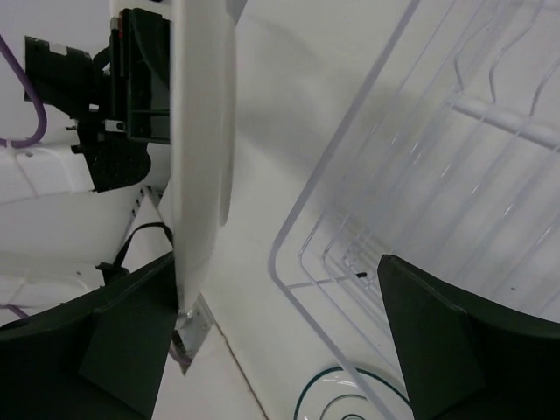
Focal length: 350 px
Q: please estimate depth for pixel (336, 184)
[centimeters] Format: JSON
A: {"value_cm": 41.9}
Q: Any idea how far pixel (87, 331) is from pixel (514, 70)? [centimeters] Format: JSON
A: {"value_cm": 36.7}
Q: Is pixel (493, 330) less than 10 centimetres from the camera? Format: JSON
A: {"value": true}
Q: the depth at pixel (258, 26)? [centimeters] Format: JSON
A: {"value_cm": 58.6}
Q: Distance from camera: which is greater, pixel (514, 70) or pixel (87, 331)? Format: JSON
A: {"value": "pixel (514, 70)"}
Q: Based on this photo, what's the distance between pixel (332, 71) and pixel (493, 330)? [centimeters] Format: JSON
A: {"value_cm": 43.4}
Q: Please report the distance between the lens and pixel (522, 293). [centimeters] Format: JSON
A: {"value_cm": 27.3}
